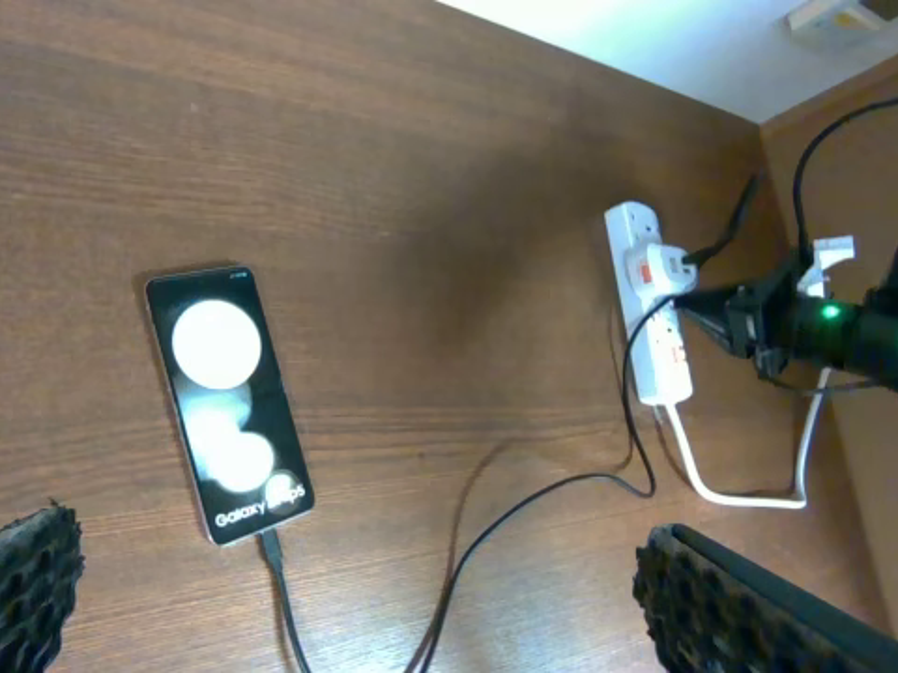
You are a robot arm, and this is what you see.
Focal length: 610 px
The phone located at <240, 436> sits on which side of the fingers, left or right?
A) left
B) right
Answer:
A)
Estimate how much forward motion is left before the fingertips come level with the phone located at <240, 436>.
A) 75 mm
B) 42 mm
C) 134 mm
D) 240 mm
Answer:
D)
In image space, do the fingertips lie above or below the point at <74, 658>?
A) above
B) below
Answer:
A)
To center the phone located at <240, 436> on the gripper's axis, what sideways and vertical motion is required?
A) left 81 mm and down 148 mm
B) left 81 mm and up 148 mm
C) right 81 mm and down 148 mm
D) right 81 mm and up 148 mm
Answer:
A)
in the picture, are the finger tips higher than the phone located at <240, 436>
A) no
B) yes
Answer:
A)
